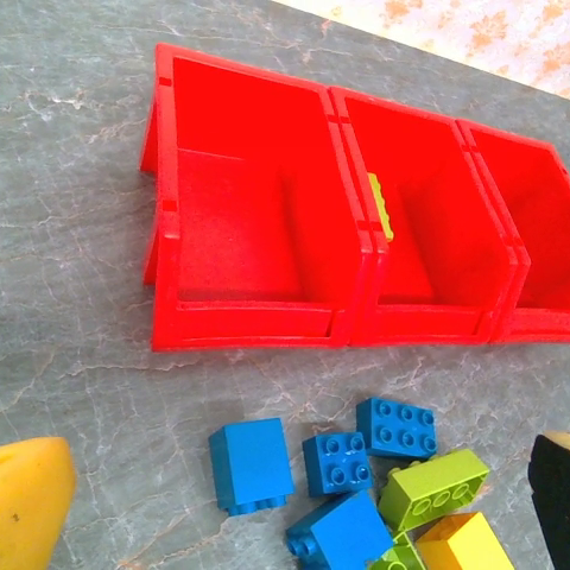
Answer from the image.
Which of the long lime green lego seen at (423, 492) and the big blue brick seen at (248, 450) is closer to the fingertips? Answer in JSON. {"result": "big blue brick"}
